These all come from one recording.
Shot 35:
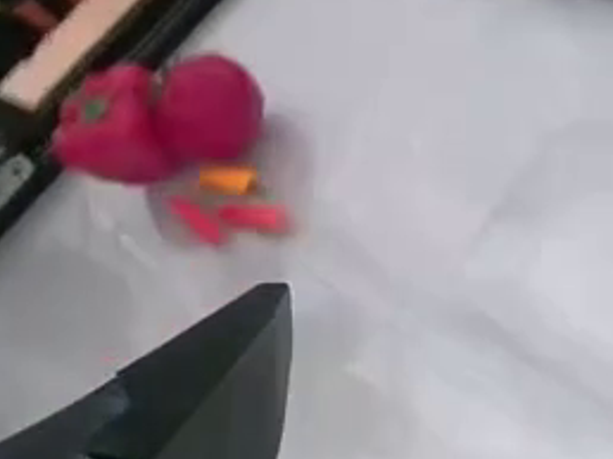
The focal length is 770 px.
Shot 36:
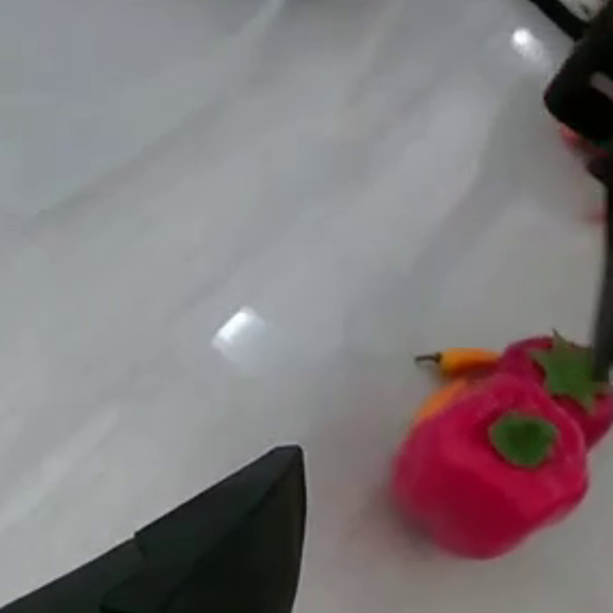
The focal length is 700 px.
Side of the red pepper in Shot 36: right.
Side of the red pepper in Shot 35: left.
